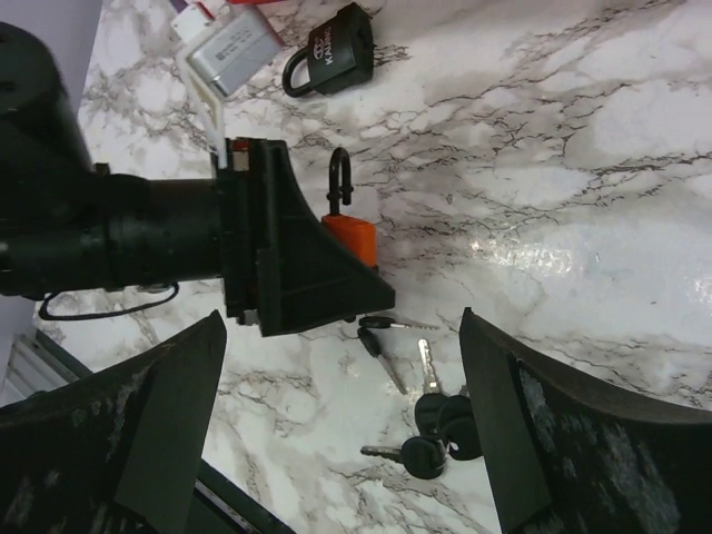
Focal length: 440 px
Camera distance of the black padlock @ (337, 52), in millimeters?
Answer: 330 millimeters
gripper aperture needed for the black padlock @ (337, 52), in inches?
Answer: 2.1 inches
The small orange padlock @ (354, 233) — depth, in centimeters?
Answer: 25.9 centimeters
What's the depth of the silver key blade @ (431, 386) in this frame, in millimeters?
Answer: 288 millimeters
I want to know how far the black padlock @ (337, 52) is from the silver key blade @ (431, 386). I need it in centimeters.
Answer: 25.3 centimeters
